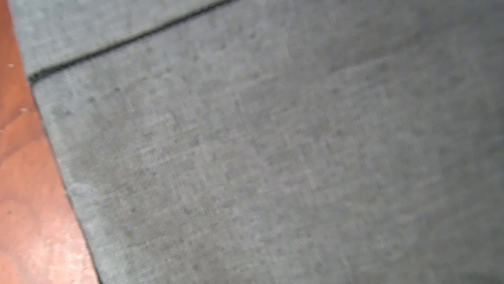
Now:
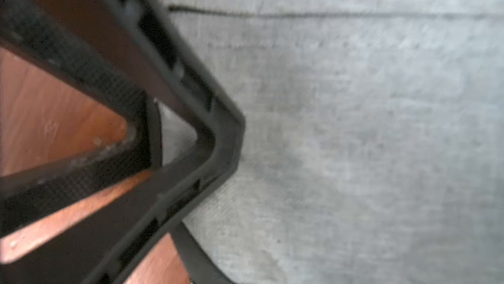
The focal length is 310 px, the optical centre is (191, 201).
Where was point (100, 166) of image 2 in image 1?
moved
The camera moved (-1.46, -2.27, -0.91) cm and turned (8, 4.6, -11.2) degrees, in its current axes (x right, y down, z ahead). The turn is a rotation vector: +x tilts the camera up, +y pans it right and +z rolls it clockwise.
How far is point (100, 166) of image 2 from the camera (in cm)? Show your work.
Match in image 1: it moved, so can't triangulate
Estimated depth ≈ 8.9 cm
